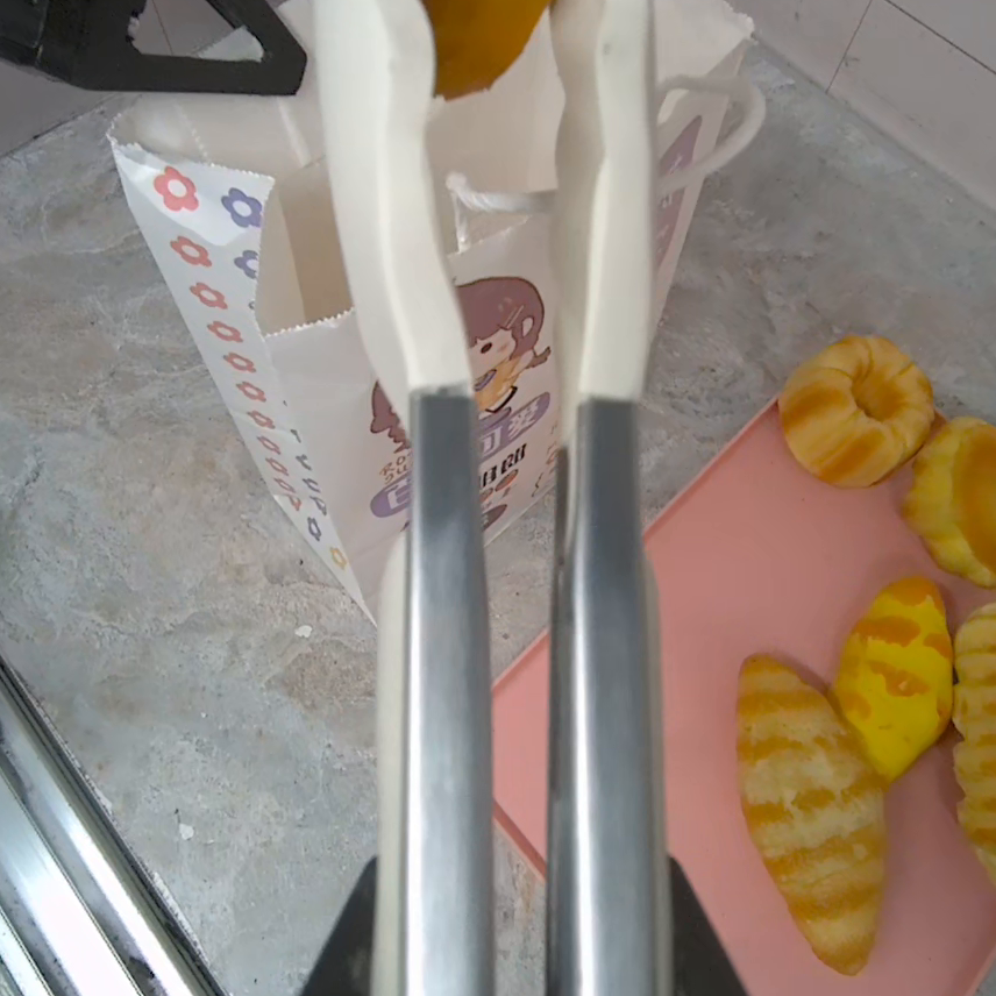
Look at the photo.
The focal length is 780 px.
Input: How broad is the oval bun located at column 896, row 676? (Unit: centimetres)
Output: 6.4 centimetres
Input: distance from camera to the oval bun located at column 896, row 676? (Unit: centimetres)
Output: 42.7 centimetres
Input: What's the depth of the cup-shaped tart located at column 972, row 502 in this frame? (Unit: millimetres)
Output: 458 millimetres
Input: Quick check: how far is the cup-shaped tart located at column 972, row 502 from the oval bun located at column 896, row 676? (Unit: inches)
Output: 4.3 inches
